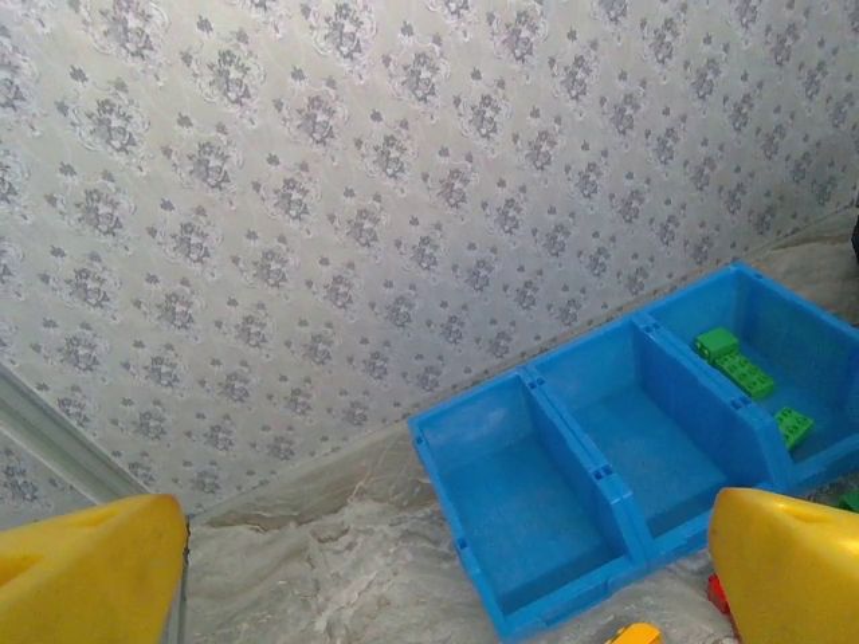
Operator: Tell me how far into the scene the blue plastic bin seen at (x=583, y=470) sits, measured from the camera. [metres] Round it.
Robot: About 0.52 m
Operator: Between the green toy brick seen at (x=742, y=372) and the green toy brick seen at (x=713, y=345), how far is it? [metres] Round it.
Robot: About 0.05 m
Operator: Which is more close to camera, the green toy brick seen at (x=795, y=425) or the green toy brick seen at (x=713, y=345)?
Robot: The green toy brick seen at (x=795, y=425)
